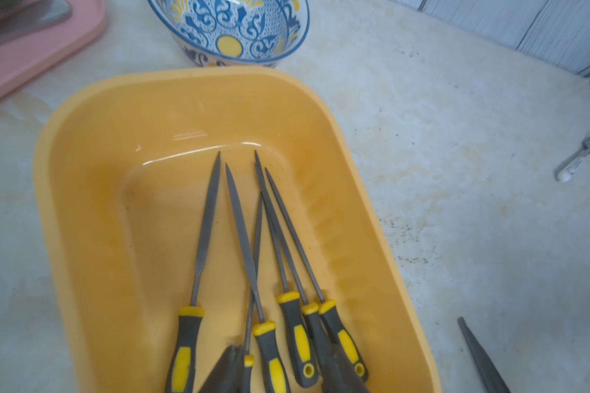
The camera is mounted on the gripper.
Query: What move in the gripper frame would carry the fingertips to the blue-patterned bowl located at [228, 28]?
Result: left by 4.1 cm, up by 13.1 cm, forward by 20.3 cm
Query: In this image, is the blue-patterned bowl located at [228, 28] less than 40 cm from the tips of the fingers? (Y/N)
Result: Y
